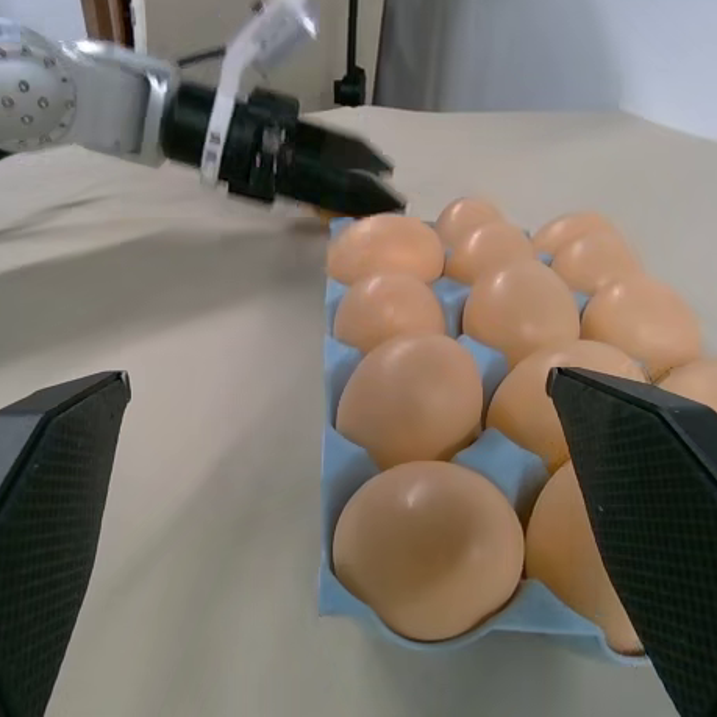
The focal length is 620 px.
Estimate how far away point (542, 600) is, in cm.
13.3
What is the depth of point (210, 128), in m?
0.33
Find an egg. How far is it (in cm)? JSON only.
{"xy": [430, 545], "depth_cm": 13.0}
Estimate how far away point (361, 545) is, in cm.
13.5
